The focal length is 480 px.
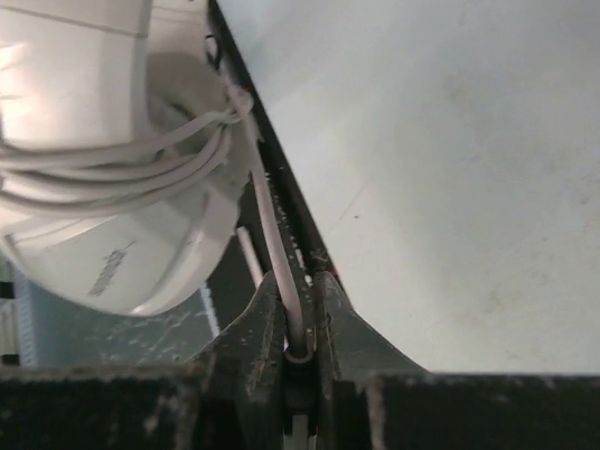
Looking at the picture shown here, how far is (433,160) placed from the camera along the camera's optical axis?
39.8 centimetres

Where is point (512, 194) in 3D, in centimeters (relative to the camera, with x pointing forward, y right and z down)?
(35.7, 15.8, -2.3)

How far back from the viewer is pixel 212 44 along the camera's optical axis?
601mm

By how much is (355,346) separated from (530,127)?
13.08 inches

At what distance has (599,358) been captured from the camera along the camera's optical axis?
30.6 centimetres

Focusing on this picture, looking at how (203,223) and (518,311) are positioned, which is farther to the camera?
(518,311)

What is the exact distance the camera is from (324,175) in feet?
1.515

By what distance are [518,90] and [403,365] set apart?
349 mm

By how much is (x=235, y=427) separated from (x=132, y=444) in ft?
0.041

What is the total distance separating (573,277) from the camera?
0.323 meters

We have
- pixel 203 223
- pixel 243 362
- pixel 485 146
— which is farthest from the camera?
pixel 485 146

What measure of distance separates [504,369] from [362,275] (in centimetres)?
13.4

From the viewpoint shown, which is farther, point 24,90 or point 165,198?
point 165,198

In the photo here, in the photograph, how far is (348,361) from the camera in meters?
0.078

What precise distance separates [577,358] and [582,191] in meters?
0.113

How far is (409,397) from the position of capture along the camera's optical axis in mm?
33

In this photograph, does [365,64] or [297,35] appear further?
[297,35]

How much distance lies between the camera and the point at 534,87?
14.23 inches

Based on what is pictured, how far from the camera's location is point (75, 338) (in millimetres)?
637

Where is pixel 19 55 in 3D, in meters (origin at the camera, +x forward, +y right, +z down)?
(0.135, -0.079, -0.048)

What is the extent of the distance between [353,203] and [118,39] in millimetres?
322

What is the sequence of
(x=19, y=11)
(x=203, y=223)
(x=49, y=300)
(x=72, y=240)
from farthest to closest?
1. (x=49, y=300)
2. (x=203, y=223)
3. (x=72, y=240)
4. (x=19, y=11)

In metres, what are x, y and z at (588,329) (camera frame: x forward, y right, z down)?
(0.313, 0.189, 0.069)
